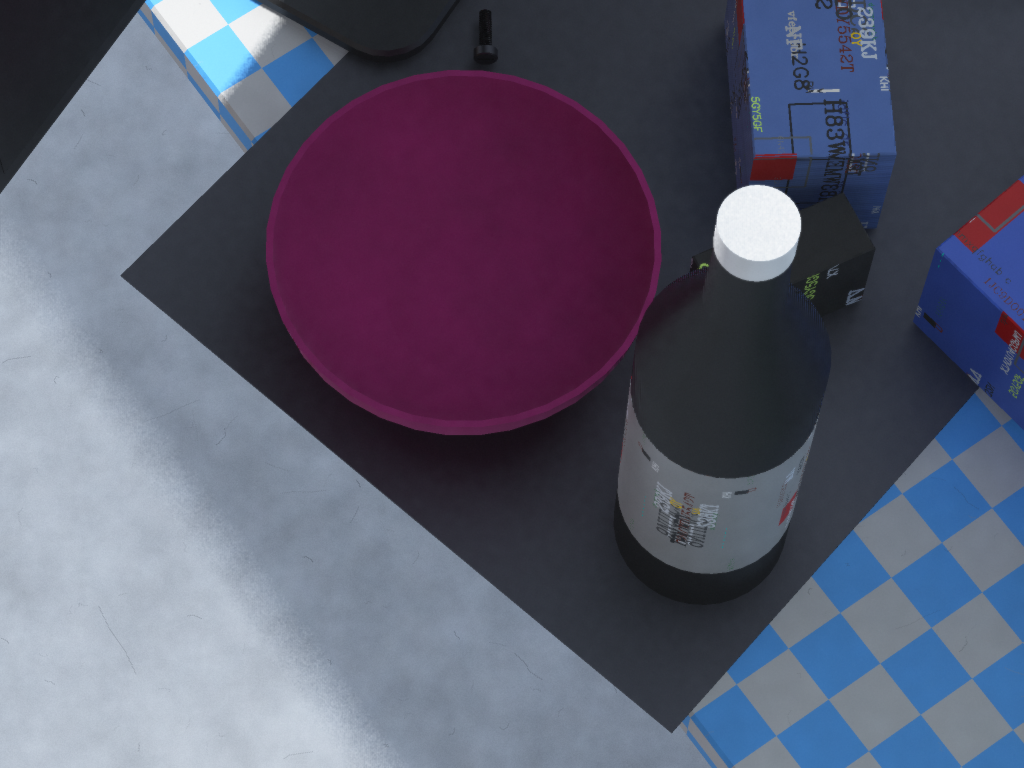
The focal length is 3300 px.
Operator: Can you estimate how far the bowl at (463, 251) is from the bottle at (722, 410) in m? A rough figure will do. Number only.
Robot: 0.3
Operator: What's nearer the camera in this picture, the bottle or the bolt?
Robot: bottle
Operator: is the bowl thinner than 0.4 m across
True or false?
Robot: True.
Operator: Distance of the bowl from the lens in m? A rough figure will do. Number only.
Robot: 1.5
